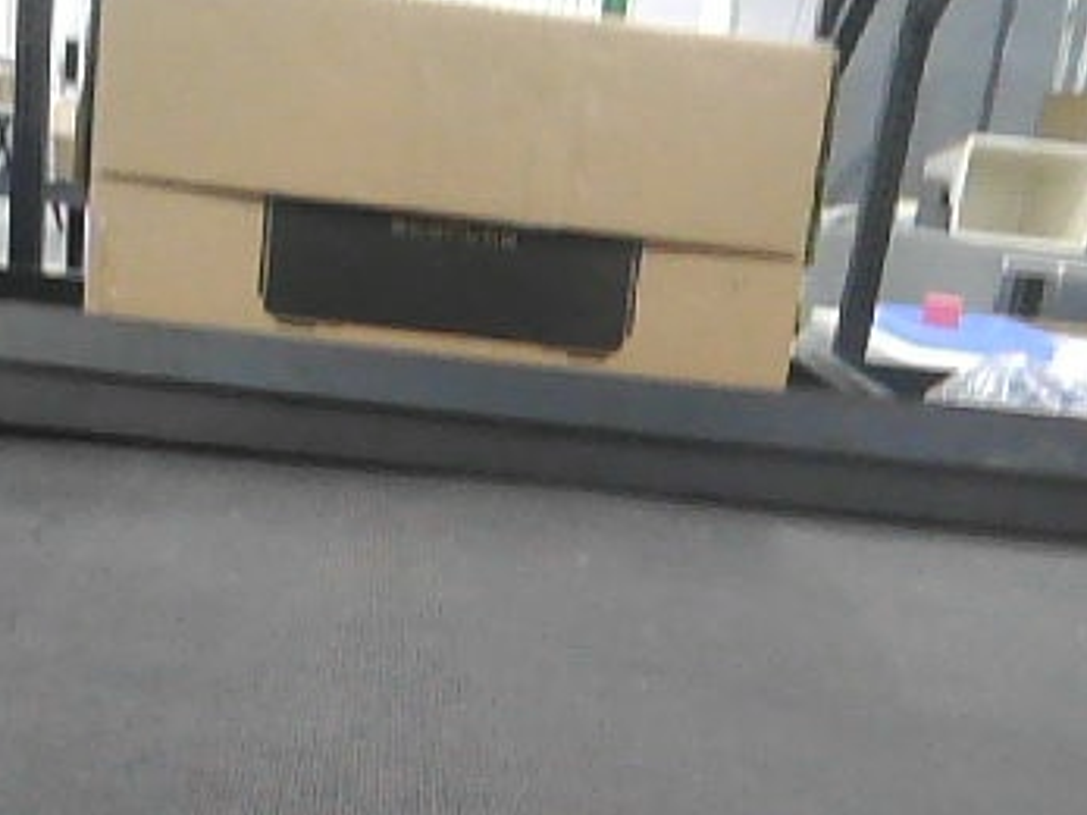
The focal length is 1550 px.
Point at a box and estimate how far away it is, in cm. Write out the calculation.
Location: (327, 164)
Opposite edges: (95, 136), (810, 220)
Apparent size = √((810 − 95)² + (220 − 136)²) = 720 px
Real size ≈ 44.8 cm
Distance = focal length × real size / apparent size = 1550 × 44.8 / 720 = 96.4 cm
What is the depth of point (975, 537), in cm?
96.8
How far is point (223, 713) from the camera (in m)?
0.593
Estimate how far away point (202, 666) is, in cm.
63.7
